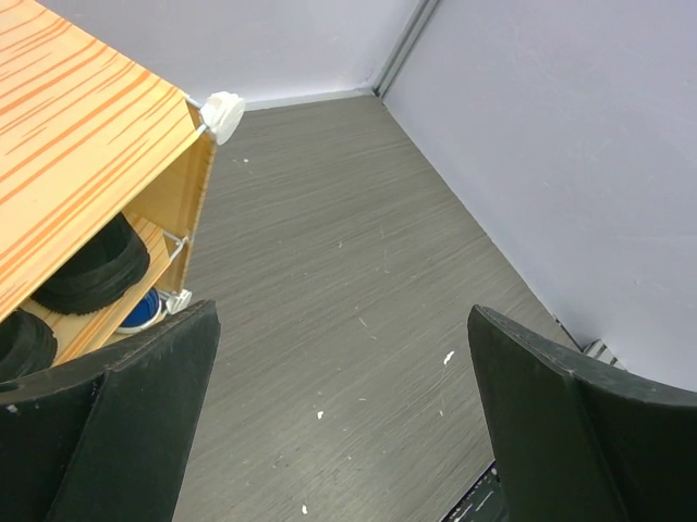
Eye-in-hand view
Side of the shoe seen at column 95, row 277 with respect to the end effector: left or right?

left

Suppose you drive the end effector forward by 0.083 m. Would you still come up short of the shoe seen at column 95, row 277? Answer yes or no.

yes

